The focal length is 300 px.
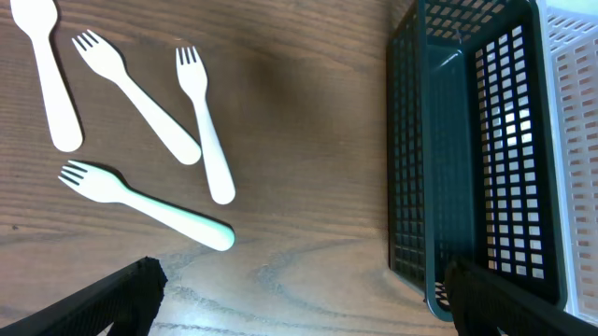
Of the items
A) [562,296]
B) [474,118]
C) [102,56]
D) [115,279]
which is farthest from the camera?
[474,118]

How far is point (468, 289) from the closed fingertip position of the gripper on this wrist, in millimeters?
48

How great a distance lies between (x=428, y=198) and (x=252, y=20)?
24.6 centimetres

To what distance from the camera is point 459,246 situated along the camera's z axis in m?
0.321

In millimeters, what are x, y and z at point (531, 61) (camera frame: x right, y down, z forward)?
(215, -101, 282)

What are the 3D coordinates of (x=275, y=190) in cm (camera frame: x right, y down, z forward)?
(-2.5, 2.1, 29.3)

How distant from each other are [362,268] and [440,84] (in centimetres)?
22.5

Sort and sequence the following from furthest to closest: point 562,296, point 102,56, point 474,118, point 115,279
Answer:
point 474,118 → point 102,56 → point 562,296 → point 115,279

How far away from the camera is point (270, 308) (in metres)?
0.276

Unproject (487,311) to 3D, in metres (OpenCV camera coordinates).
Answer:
(0.045, 0.034, 0.072)

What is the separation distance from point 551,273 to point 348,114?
0.227 meters

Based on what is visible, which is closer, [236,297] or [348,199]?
[236,297]

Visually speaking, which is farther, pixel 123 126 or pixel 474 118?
pixel 474 118

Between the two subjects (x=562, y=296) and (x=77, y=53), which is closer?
(x=562, y=296)

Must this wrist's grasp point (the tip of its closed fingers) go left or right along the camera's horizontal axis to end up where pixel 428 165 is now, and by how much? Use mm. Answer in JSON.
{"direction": "right", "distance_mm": 104}

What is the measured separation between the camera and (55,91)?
0.860ft

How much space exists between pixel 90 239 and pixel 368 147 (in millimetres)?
271

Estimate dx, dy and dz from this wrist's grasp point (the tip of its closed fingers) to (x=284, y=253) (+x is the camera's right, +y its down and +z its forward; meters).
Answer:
(-0.015, 0.046, 0.191)

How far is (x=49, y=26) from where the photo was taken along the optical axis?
0.269m

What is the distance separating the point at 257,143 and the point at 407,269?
7.11 inches

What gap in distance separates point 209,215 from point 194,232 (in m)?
0.020

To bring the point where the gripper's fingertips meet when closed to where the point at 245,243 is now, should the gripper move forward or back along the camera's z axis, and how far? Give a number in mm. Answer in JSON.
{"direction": "forward", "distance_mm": 185}

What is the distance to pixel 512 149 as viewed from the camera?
29.3 centimetres

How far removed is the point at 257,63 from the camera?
0.310m

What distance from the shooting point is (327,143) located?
312 millimetres

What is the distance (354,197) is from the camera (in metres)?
0.309

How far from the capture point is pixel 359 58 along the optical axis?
13.20 inches
